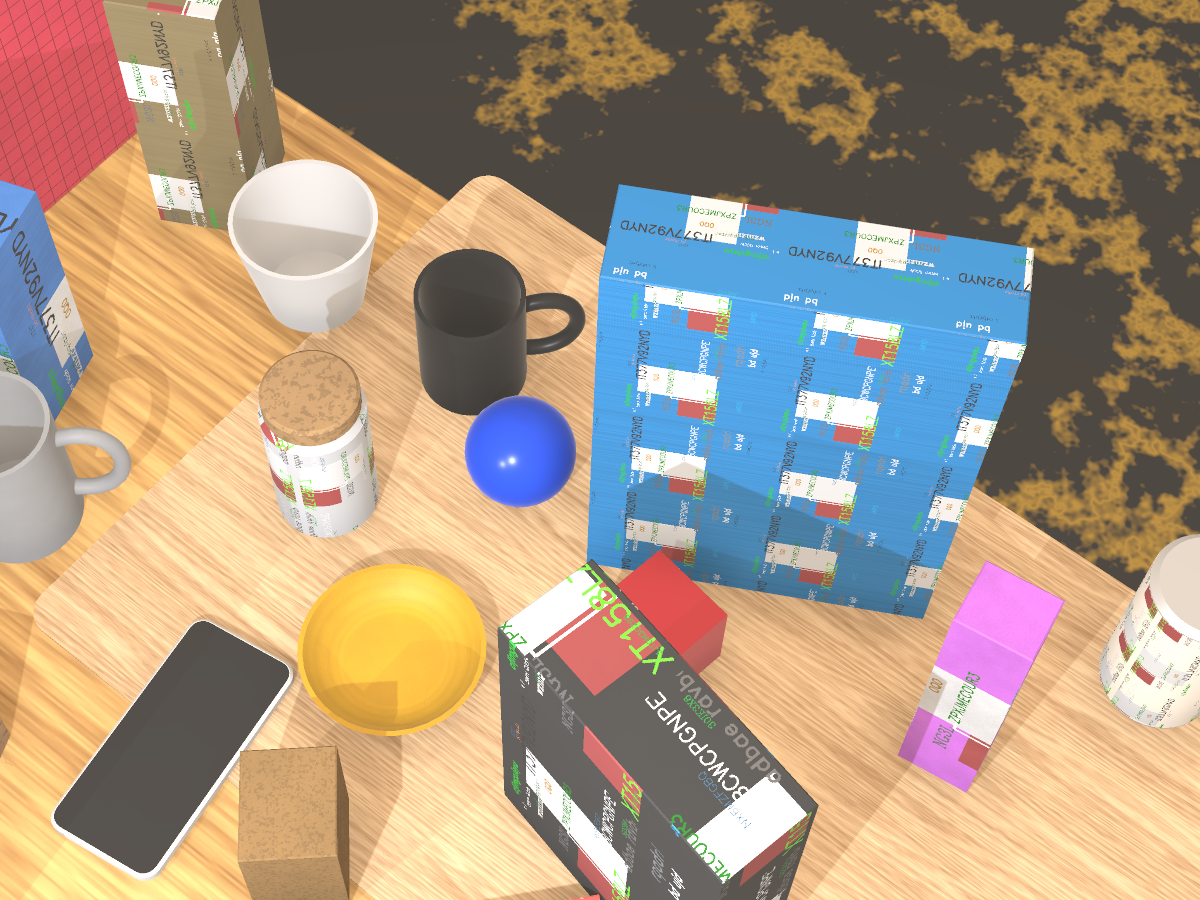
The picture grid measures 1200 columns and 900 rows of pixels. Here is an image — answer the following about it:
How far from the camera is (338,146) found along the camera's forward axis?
1371 millimetres

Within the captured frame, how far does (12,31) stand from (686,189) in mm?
962

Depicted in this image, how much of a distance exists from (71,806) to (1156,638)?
599mm

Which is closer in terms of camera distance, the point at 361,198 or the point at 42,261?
the point at 42,261

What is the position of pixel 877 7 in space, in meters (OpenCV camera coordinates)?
(0.310, -0.494, 2.275)

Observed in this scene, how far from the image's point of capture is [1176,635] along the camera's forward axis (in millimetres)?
1076

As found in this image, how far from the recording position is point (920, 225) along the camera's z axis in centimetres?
212.5

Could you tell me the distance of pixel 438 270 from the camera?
4.029ft

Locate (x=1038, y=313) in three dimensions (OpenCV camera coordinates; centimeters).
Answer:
(44.6, -13.9, 207.3)

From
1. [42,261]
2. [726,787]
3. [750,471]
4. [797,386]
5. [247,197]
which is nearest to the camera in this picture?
[726,787]

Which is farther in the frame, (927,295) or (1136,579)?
(1136,579)

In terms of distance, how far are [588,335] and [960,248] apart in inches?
14.66

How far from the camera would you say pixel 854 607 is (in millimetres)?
1205

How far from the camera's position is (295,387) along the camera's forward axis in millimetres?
1128

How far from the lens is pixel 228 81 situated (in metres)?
1.202

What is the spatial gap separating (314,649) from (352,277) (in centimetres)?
23.3

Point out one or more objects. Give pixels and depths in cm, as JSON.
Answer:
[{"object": "box", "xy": [978, 674], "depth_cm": 103.3}]

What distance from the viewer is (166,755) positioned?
1.139m
